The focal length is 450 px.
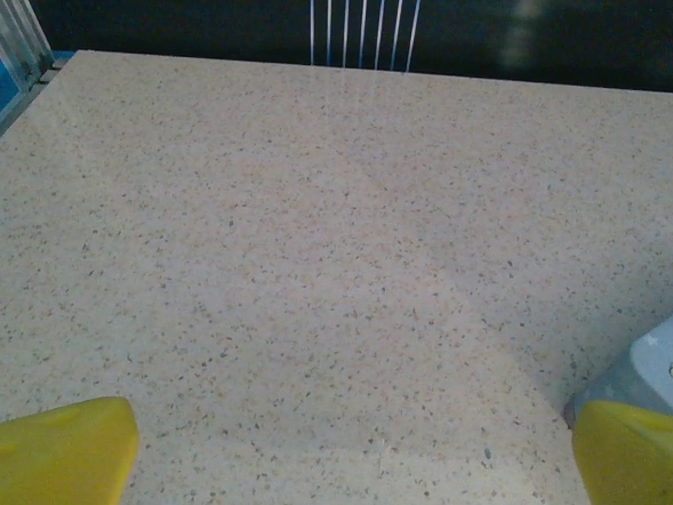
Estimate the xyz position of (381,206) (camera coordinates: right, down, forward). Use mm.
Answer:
(36, -37, 360)

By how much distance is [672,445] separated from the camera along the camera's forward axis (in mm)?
68

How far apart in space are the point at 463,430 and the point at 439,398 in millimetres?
22

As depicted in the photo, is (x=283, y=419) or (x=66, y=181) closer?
(x=283, y=419)

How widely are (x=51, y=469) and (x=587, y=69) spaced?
0.607 metres

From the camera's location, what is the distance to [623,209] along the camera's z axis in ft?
1.208

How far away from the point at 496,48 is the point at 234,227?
36.9cm

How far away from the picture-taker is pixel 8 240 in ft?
1.067

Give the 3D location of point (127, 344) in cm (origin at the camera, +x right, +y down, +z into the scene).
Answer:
(-12.9, 5.7, 27.5)

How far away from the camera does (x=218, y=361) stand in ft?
0.885

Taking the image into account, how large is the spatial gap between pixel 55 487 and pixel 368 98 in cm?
44.3

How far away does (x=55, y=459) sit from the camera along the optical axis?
71mm

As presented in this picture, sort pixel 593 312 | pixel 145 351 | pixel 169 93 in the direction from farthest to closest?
pixel 169 93
pixel 593 312
pixel 145 351

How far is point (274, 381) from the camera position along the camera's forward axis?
263mm

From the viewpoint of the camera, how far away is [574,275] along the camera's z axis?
0.320 meters

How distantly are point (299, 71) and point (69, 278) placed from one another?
31.9 centimetres

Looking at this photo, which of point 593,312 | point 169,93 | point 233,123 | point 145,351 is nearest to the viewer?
point 145,351

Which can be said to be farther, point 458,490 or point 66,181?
point 66,181

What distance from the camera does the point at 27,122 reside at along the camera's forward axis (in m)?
0.417

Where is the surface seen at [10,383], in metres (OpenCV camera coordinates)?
(-0.188, 0.076, 0.257)

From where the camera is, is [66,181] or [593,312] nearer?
[593,312]

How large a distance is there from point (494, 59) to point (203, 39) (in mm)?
332

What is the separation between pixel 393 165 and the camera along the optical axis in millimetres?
393
